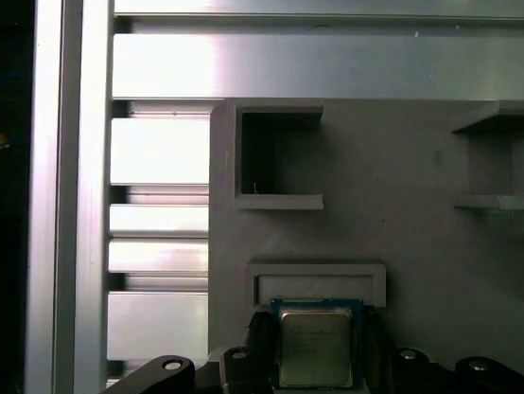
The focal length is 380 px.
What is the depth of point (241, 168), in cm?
12.9
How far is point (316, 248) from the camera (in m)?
0.166
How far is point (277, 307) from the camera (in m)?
0.152
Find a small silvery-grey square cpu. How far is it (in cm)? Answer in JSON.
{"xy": [315, 334], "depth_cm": 14.7}
